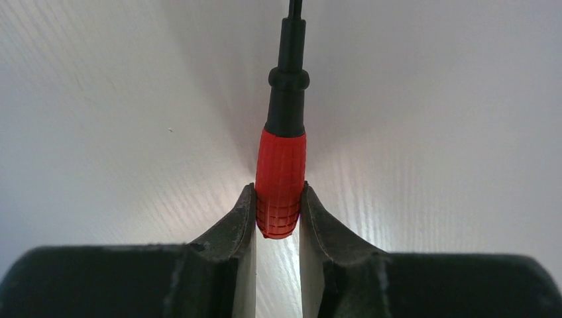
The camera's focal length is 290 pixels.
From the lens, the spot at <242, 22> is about 4.7 inches away.
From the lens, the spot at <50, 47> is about 4.8 inches away.
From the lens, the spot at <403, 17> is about 4.7 inches away.
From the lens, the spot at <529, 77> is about 5.2 inches away.
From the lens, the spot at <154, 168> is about 6.1 inches away.
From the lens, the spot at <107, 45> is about 4.8 inches away.
